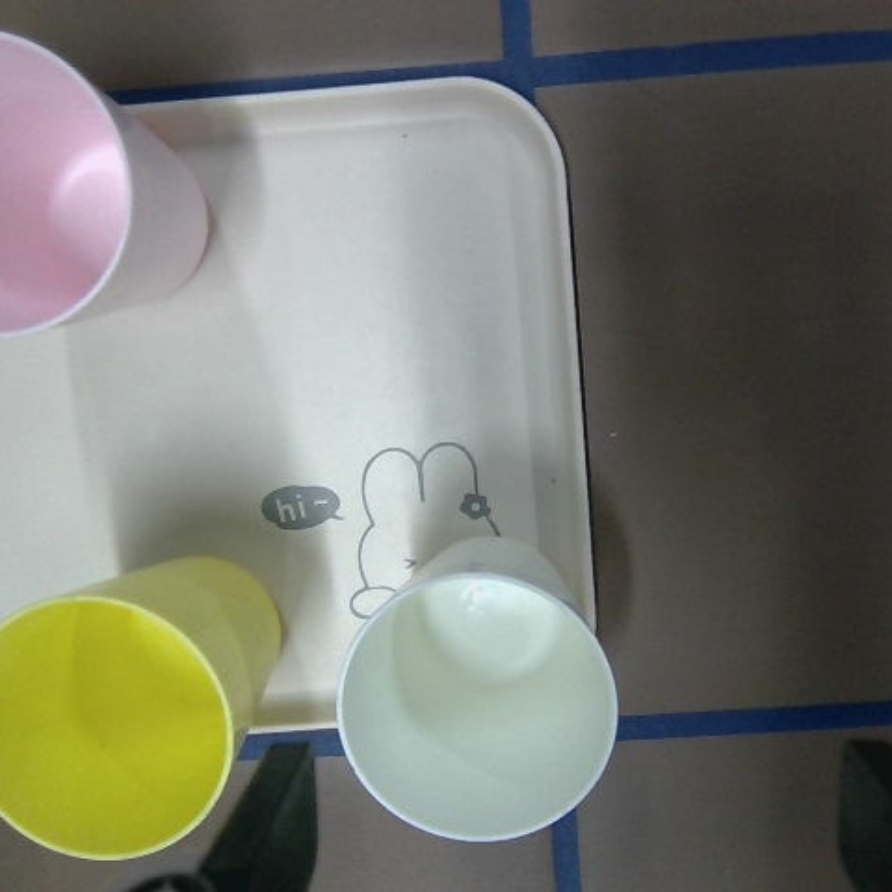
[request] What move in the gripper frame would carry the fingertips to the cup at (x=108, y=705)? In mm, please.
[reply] The gripper should go 149 millimeters to the left, 41 millimeters down and 120 millimeters forward.
